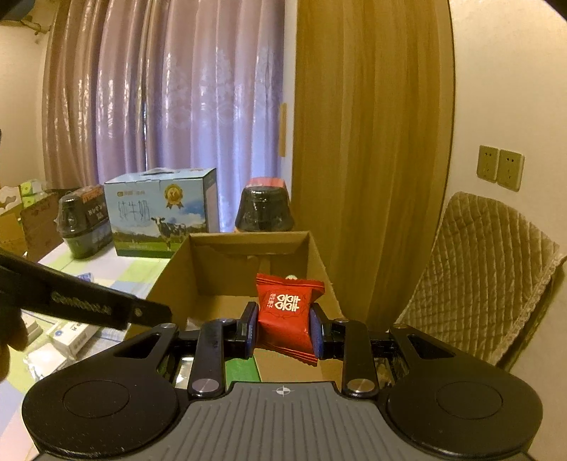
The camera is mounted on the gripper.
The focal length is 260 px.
The camera is separated from the open cardboard box at pixel (319, 262) by 363 millimeters.
The red candy packet at pixel (287, 312) appears at a camera distance of 133 millimeters.
The distance from the camera to the point at (122, 129) is 1345 millimeters.
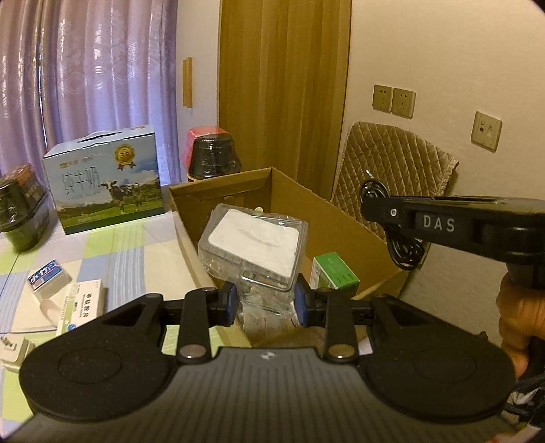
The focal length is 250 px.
The camera is separated from the point at (278, 37) by 658 millimeters.
The green carton at pixel (336, 273) appears at a camera distance of 276 millimeters.
The distance from the camera to the point at (321, 33) is 710 millimeters.
